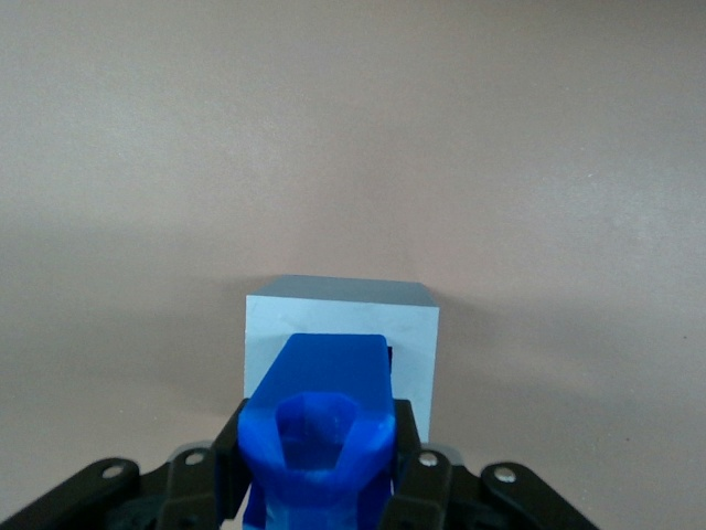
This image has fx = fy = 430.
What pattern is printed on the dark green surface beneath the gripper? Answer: The surface is plain and greyish-beige.
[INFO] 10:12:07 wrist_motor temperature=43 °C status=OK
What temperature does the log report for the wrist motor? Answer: The log reports a wrist motor temperature of 43 °C.
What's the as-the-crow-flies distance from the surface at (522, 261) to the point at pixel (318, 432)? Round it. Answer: 7 inches
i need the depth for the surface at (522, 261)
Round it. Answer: 11 inches
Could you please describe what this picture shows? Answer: The picture shows a gripper with bright blue and black parts in front of a pale, box-shaped object on a plain greyish-beige surface.
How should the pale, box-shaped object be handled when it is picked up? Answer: It should be gripped evenly on two opposite flat sides and lifted steadily.
